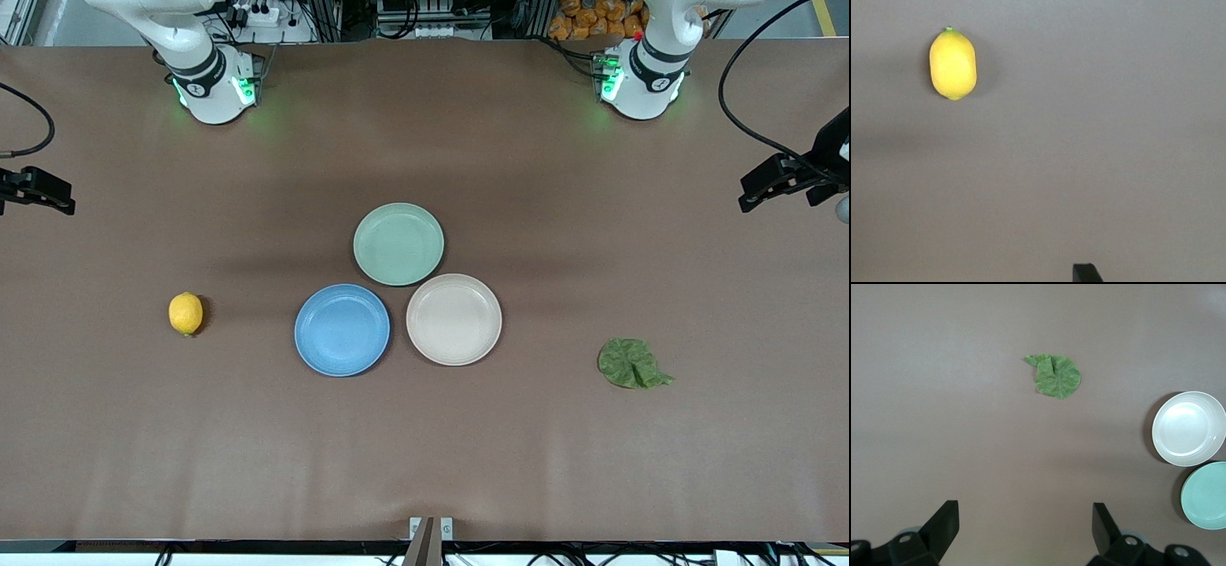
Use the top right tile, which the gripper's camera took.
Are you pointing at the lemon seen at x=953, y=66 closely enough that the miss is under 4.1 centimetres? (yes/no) No.
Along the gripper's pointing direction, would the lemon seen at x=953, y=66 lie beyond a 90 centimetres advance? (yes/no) No.
